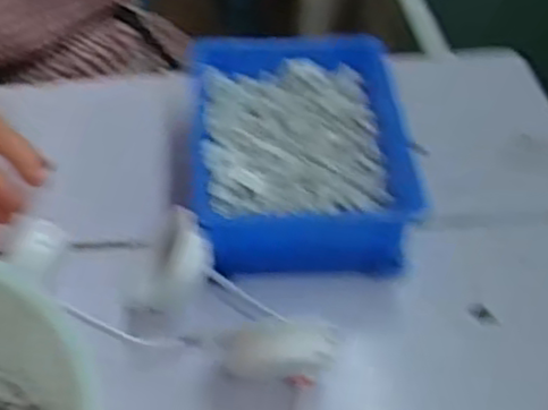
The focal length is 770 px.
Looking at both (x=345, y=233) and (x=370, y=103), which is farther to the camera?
(x=370, y=103)

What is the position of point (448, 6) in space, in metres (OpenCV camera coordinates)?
(0.229, -0.263, 1.088)

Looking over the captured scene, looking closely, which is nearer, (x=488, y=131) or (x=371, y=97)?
(x=371, y=97)

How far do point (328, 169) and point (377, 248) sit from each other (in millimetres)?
73

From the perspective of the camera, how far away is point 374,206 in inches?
20.82

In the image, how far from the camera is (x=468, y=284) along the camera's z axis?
0.69 meters

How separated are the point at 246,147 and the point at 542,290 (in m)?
0.26

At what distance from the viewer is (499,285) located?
662 mm

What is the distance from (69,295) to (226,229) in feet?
0.39

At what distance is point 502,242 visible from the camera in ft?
2.18

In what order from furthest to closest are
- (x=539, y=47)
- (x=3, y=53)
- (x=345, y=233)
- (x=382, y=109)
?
(x=539, y=47) → (x=3, y=53) → (x=382, y=109) → (x=345, y=233)

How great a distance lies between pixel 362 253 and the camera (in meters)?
0.53

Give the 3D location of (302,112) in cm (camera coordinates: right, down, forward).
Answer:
(2.0, -6.9, 59.6)

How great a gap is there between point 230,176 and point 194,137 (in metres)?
0.04

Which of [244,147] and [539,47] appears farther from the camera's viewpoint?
[539,47]

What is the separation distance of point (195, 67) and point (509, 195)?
0.28 meters

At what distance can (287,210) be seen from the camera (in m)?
0.52

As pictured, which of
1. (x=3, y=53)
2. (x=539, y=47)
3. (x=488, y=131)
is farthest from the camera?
(x=539, y=47)

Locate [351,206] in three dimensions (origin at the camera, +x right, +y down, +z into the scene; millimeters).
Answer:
(51, 2, 528)

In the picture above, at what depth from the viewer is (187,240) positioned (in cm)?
48.3

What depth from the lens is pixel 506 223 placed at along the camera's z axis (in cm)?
66.3

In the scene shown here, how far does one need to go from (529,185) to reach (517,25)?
0.39 m

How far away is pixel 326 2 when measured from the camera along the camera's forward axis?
1.09 metres
